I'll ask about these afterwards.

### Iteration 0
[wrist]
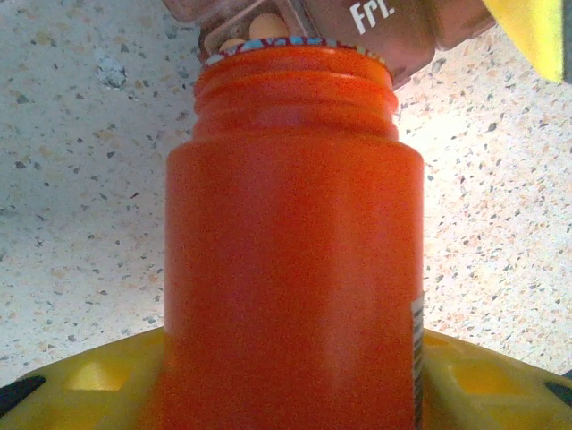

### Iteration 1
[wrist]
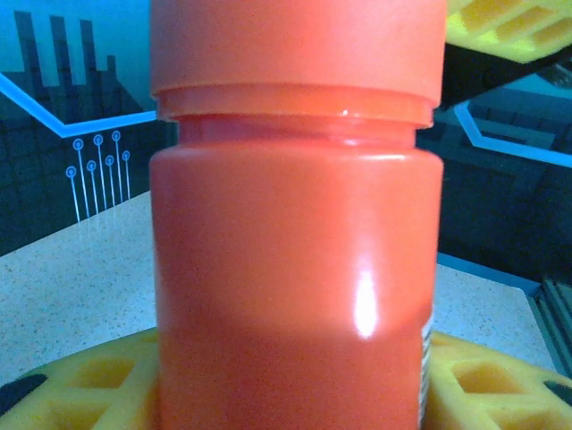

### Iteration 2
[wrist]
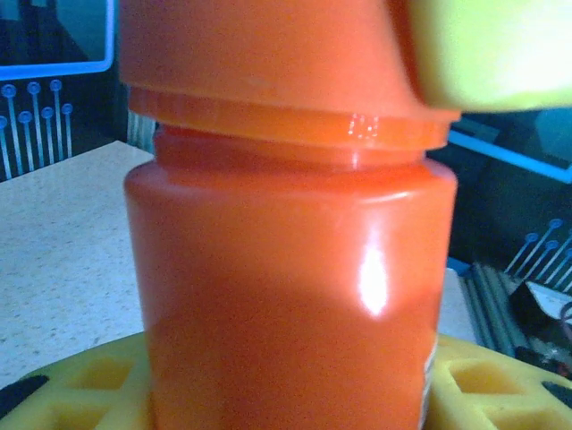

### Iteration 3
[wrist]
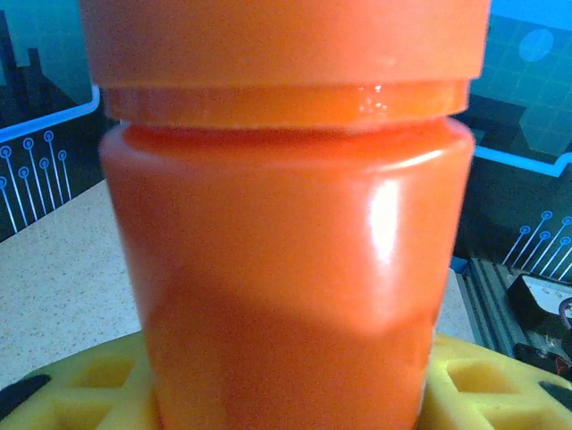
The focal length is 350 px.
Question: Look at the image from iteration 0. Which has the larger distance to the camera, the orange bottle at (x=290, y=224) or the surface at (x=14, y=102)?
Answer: surface at (x=14, y=102)

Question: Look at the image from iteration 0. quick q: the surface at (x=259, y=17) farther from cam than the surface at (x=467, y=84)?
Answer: no

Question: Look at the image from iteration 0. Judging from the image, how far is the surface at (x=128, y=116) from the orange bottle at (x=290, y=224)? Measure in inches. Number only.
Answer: 3.2

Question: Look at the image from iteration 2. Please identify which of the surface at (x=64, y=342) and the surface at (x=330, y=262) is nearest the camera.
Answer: surface at (x=330, y=262)

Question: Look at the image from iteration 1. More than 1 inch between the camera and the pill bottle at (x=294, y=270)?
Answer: yes

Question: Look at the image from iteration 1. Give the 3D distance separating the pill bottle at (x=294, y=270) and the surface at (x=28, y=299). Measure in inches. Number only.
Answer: 18.6

